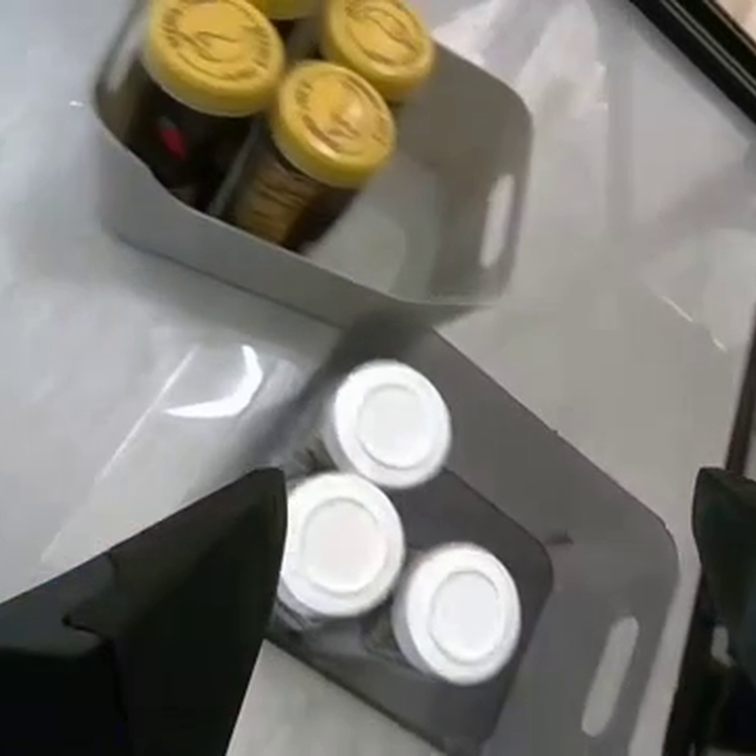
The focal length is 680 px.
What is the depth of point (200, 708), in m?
0.076
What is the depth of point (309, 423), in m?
0.253
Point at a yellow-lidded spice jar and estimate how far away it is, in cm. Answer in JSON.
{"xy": [326, 148], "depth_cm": 25.7}
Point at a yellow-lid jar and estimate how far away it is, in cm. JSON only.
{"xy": [376, 40], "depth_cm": 28.3}
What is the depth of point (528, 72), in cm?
50.2
